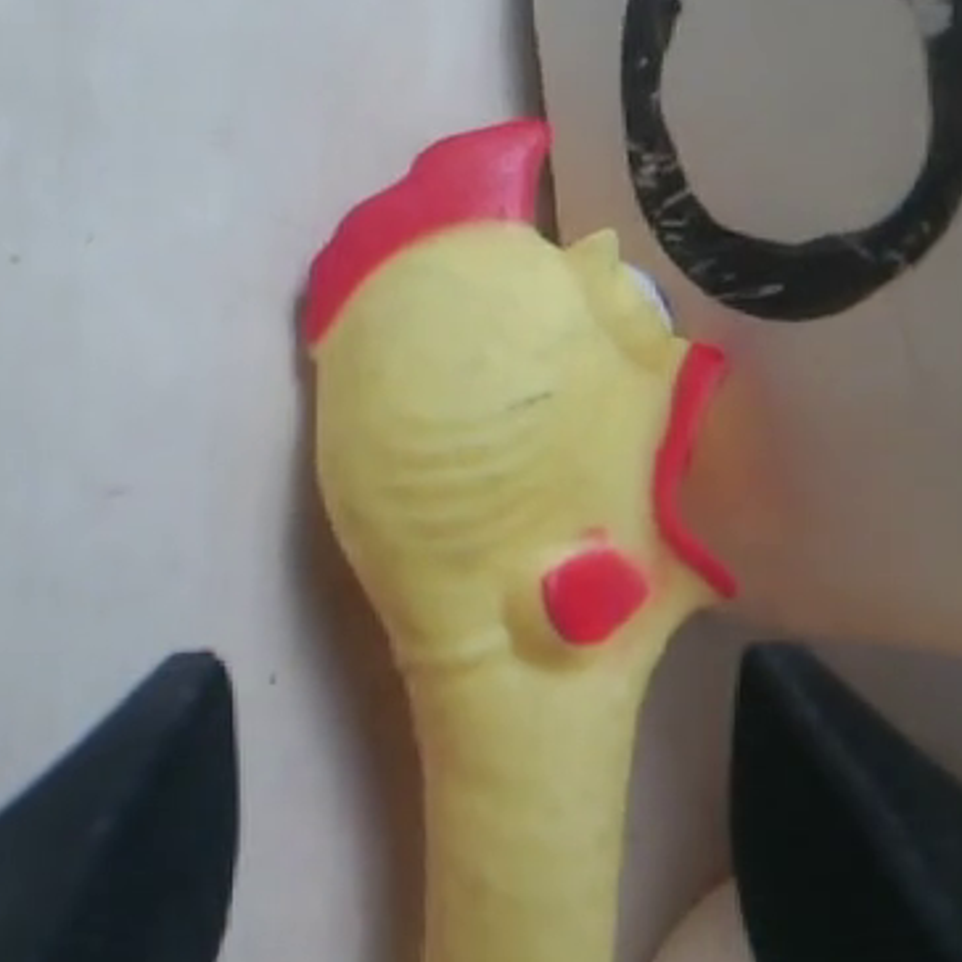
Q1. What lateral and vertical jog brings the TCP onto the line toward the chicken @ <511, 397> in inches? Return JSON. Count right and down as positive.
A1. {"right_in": 0.2, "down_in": -0.5}

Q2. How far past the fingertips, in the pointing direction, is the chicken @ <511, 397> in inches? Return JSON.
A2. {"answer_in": 2.1}

